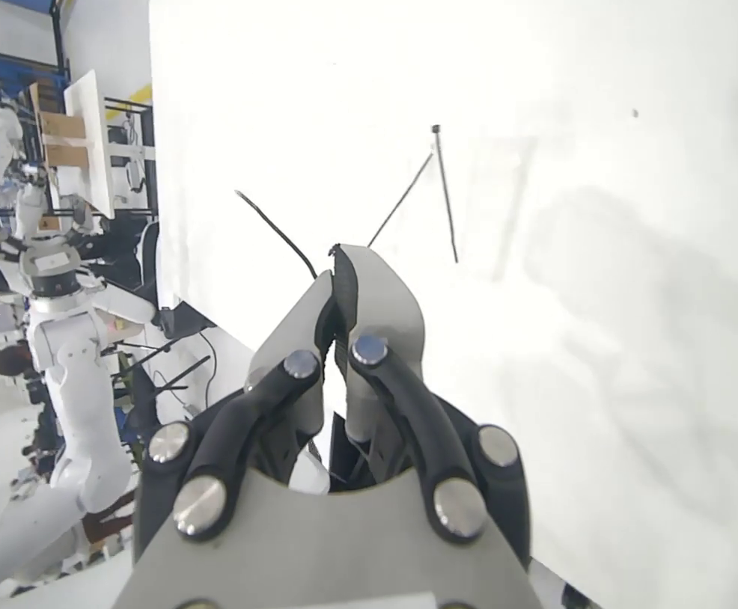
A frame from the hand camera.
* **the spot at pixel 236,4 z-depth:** 37.8 centimeters.
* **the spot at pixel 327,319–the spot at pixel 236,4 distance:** 49.9 centimeters.
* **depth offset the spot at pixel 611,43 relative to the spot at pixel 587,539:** -5.9 centimeters.
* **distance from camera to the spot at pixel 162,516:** 6.5 centimeters.
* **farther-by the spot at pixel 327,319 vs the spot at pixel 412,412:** 2.8 centimeters.
